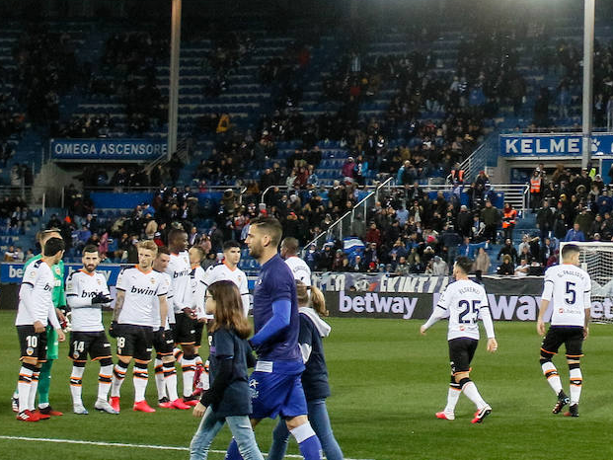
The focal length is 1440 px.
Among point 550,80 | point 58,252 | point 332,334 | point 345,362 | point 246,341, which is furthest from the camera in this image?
point 550,80

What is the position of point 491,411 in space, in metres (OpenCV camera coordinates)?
(2.24, 2.20, 17.45)

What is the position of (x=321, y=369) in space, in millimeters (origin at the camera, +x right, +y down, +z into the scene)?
(116, 1078, 11161)

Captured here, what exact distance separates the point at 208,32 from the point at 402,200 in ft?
54.5

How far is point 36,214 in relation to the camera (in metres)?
50.4

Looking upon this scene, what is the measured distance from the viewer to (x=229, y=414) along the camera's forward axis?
10084mm

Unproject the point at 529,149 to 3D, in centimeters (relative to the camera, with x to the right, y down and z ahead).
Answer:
(715, -258, 4590)

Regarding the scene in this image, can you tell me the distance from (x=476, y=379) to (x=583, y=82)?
25.3 meters

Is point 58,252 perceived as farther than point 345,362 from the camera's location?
No

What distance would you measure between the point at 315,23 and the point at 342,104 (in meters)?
5.74

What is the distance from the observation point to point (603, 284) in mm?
36799

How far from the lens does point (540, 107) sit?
47005 millimetres

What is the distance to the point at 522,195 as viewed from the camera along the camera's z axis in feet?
145

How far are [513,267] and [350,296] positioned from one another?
455 cm

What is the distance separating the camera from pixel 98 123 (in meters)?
53.6

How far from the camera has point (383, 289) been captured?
38905 mm

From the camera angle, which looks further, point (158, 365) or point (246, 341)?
point (158, 365)

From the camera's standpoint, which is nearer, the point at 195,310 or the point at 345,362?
the point at 195,310

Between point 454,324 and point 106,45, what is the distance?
42.1m

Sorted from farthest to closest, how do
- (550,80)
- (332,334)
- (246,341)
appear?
(550,80)
(332,334)
(246,341)

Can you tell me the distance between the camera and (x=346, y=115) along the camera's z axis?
167ft

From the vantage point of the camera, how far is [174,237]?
1759 centimetres

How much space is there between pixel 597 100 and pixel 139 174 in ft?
53.4
